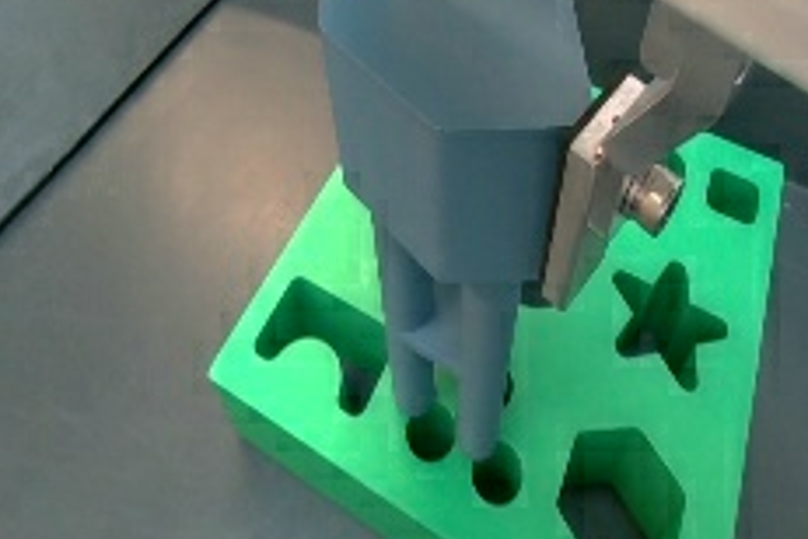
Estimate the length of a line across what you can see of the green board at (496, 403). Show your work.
True size ≈ 23.9 cm
Edges: (215, 363), (745, 439)
Apparent size = √((745 − 215)² + (439 − 363)²) = 535 px
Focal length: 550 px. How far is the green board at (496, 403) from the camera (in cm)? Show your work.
Distance = focal length × true size / apparent size = 550 × 23.9 / 535 = 24.6 cm
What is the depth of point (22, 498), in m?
0.276
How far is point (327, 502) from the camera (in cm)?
27.4
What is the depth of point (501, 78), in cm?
11.7
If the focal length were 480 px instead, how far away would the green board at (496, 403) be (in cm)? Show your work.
Distance = focal length × true size / apparent size = 480 × 23.9 / 535 = 21.4 cm
